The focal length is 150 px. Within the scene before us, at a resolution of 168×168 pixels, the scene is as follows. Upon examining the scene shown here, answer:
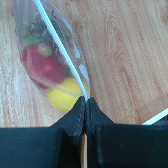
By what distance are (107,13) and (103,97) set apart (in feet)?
0.789

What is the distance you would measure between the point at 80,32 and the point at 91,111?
1.104ft

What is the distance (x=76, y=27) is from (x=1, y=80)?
0.233 metres

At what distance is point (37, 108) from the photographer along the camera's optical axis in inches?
13.75

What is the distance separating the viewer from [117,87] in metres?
0.381

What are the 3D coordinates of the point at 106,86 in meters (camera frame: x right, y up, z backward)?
(0.056, -0.005, -0.379)

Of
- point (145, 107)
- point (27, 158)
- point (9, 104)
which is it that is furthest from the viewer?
point (145, 107)

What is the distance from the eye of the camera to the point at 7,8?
0.394 m

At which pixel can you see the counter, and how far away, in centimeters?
(148, 52), 41.2 centimeters

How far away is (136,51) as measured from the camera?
409mm

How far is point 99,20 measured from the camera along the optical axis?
416mm

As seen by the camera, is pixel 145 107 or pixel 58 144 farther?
pixel 145 107

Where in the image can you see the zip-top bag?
(22, 21)

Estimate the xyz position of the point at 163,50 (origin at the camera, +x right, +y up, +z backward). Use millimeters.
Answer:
(223, 95, -419)

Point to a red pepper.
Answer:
[42, 66]

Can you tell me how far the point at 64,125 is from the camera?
81mm

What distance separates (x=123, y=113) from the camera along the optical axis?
0.369m

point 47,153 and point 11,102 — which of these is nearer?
point 47,153

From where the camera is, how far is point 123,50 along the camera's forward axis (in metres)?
0.404

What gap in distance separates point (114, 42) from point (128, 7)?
0.409 feet

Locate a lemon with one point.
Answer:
[62, 96]
